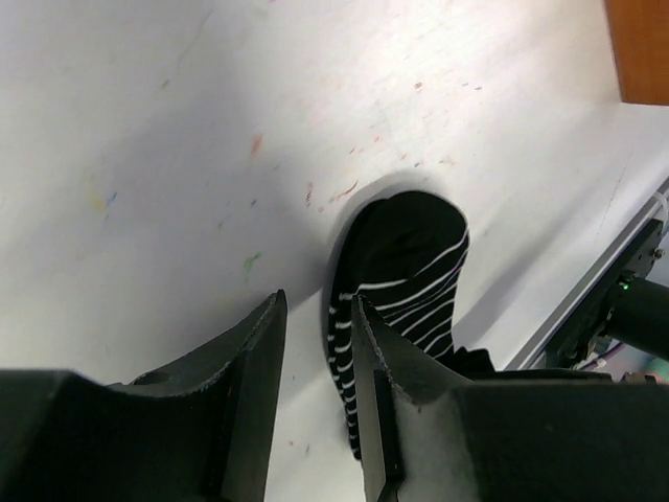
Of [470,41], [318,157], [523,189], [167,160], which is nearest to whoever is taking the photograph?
[167,160]

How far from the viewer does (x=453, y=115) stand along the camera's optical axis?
176 mm

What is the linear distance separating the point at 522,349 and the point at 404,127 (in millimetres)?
233

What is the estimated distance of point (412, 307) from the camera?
0.191m

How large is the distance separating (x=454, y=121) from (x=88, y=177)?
142 mm

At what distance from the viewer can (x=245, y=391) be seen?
7.9 cm

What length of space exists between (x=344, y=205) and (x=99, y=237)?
0.271 ft

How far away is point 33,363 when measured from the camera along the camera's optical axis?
0.107m

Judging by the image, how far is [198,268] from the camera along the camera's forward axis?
0.127m

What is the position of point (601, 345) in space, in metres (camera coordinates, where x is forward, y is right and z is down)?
(0.410, 0.272, 0.093)

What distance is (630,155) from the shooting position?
12.66 inches

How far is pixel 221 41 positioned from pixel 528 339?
305mm

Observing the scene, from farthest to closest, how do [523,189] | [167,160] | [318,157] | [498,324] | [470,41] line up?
[498,324] → [523,189] → [470,41] → [318,157] → [167,160]

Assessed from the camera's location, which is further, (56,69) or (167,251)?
(167,251)

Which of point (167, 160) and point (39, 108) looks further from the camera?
point (167, 160)

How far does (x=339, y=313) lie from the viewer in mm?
162

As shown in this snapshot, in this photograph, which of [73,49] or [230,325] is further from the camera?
[230,325]

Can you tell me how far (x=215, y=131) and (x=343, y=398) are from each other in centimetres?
13.4

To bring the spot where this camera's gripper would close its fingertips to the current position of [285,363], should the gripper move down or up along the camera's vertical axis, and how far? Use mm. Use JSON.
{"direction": "down", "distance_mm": 26}

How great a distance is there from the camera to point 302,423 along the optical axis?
182 mm

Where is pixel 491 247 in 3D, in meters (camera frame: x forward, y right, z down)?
(0.234, 0.091, -0.004)

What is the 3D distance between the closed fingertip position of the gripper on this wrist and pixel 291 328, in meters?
0.018

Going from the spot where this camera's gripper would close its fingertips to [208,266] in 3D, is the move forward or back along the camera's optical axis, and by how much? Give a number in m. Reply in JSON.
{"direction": "back", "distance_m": 0.020}

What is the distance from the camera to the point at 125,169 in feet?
0.345

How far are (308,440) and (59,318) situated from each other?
12.5cm

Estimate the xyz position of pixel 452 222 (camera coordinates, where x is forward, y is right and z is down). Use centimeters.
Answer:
(18.1, 5.3, -1.4)

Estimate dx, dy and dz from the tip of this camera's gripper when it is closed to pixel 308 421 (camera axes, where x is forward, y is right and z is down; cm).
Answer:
(3.6, -0.5, 5.9)
